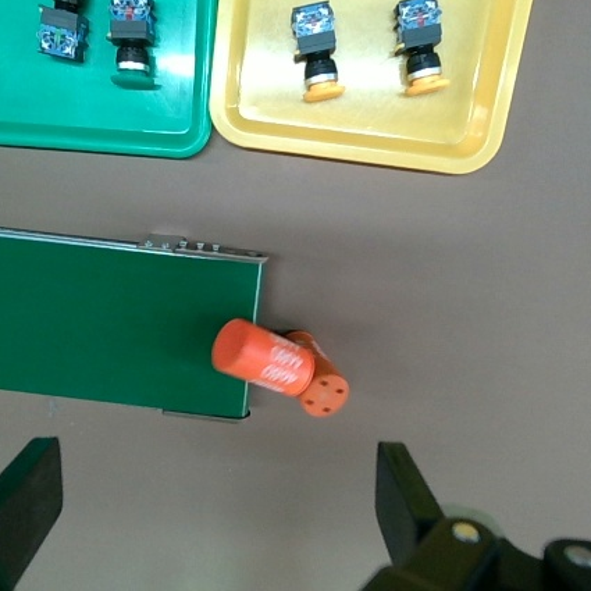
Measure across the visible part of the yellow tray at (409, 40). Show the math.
True size ≈ 26.6 cm
Opposite edges: (216, 23), (520, 50)
Size in pixels = √((520 − 216)² + (50 − 23)²) = 305 px
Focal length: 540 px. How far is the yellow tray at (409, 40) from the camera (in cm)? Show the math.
Distance = focal length × true size / size in pixels = 540 × 26.6 / 305 = 47.1 cm
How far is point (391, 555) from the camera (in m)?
0.13
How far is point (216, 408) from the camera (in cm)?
50.3
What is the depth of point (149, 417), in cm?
58.5
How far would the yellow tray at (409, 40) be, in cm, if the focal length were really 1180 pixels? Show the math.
Distance = focal length × true size / size in pixels = 1180 × 26.6 / 305 = 102.9 cm
